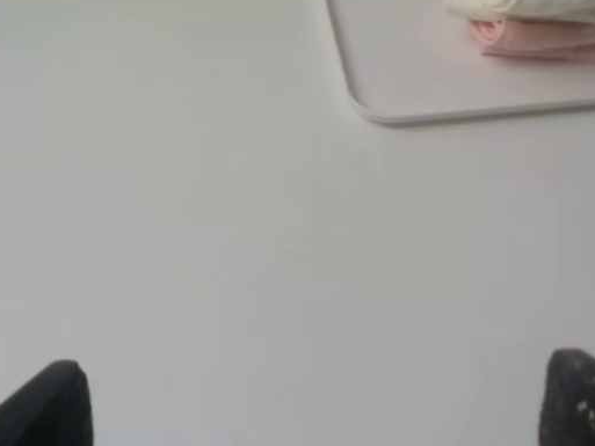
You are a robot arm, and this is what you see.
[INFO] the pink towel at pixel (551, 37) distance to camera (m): 0.549
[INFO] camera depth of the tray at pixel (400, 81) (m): 0.550
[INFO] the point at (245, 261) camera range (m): 0.441
